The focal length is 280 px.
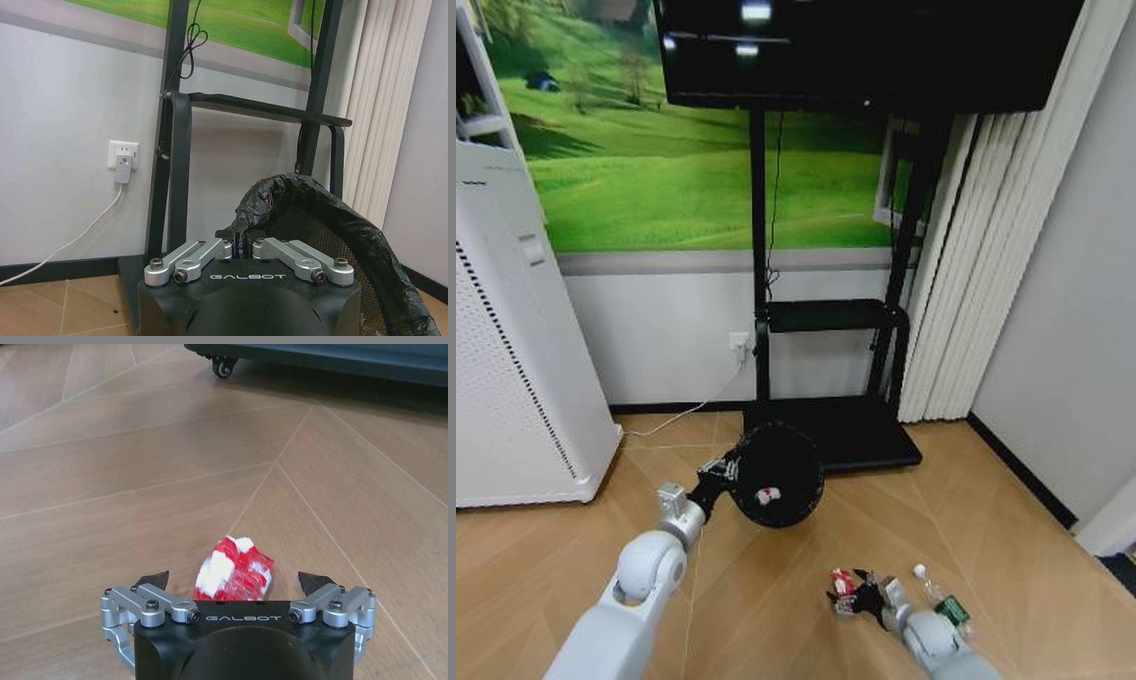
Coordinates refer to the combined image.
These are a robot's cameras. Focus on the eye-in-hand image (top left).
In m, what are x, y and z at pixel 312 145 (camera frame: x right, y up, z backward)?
(0.308, 0.093, -0.975)

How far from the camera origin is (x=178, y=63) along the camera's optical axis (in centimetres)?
70.5

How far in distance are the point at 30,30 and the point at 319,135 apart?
0.95m

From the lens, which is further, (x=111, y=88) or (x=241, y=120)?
(x=241, y=120)

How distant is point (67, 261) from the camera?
0.82 metres

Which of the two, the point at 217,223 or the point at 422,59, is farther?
the point at 422,59

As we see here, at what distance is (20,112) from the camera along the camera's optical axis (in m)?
0.70

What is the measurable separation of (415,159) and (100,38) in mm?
1218

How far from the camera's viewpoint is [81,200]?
2.642ft

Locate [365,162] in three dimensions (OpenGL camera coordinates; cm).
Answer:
(55.1, 3.6, -107.3)

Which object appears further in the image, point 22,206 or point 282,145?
point 282,145

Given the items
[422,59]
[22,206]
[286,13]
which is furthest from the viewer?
[422,59]

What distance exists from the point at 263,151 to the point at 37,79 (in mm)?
730

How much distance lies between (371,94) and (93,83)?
940 mm

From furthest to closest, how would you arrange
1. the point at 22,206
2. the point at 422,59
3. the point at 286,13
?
the point at 422,59 → the point at 286,13 → the point at 22,206

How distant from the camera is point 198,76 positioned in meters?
0.88

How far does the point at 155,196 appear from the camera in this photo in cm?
75.4

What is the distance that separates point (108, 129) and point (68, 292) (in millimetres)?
480

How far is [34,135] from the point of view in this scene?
72.5 cm

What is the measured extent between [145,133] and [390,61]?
92.9 cm

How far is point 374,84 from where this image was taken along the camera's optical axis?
3.299 ft

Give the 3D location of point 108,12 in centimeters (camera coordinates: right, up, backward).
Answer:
(-31.5, 42.8, -73.6)

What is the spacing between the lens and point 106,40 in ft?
2.45
